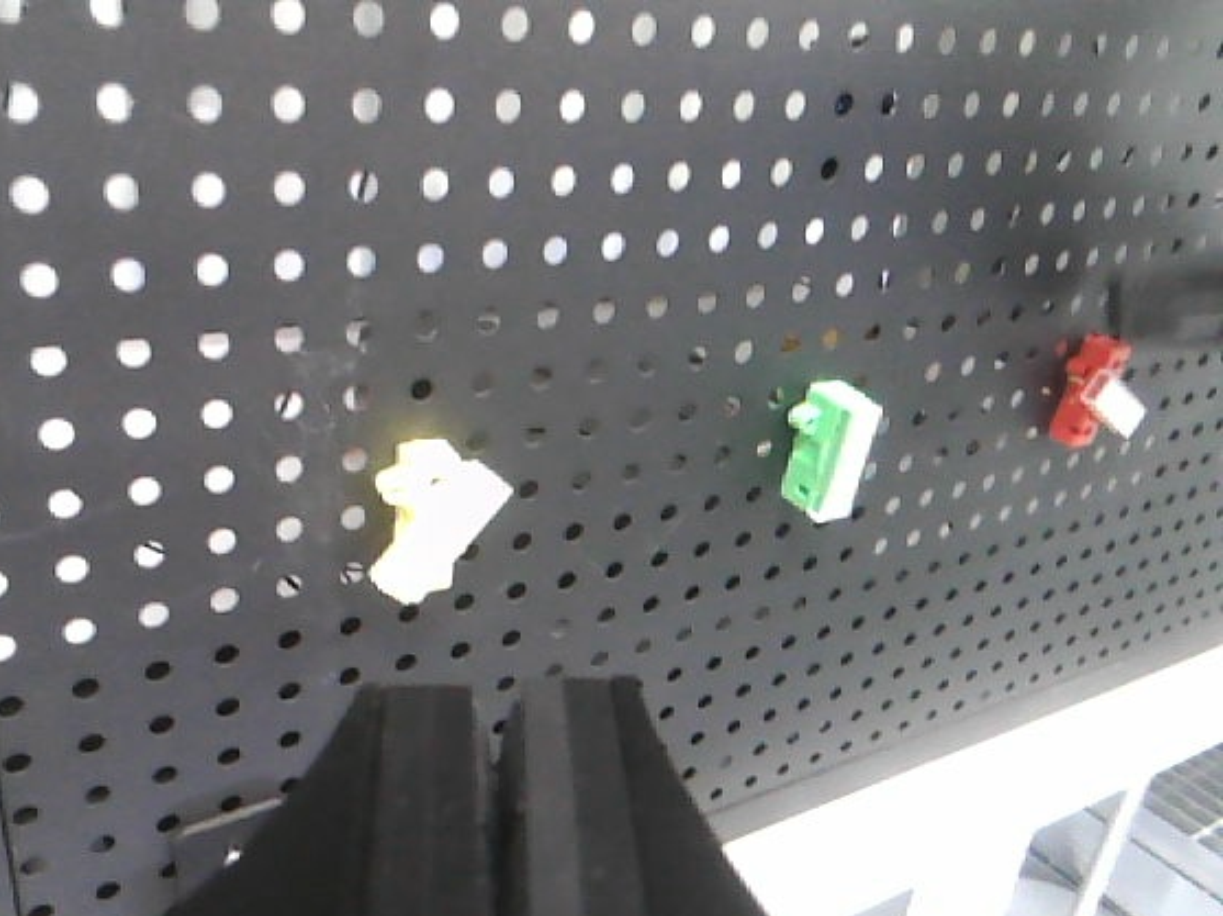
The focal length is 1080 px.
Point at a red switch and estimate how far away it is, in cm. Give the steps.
Position in the image: (1098, 400)
Opposite edges: (1090, 443), (1118, 341)
Size in the image = √((1118 − 1090)² + (443 − 341)²) = 106 px
Real size ≈ 3.6 cm
Depth = focal length × real size ÷ size in the image = 1080 × 3.6 ÷ 106 = 36.7 cm
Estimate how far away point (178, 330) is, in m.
0.224
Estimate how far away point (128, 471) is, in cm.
23.2
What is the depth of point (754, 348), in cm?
30.0
